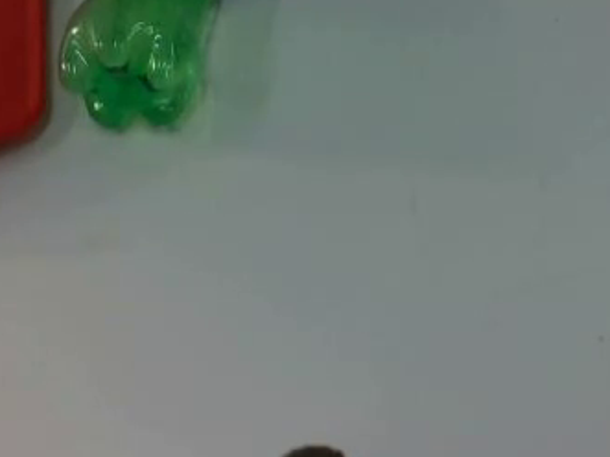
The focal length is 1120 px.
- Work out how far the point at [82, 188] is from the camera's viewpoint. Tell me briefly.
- From where the picture was taken, the point at [82, 188] is about 0.512 metres away.
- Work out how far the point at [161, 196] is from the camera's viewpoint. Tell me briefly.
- From where the picture was taken, the point at [161, 196] is about 0.505 metres away.
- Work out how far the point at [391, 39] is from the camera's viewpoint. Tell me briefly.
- From where the picture was taken, the point at [391, 39] is about 0.560 metres away.
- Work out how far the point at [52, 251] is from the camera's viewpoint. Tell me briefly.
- From where the picture was taken, the point at [52, 251] is about 0.490 metres away.
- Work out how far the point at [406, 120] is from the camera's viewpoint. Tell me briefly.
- From where the picture was taken, the point at [406, 120] is about 0.524 metres away.
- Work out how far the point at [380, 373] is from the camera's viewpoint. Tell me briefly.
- From where the picture was taken, the point at [380, 373] is about 0.438 metres away.
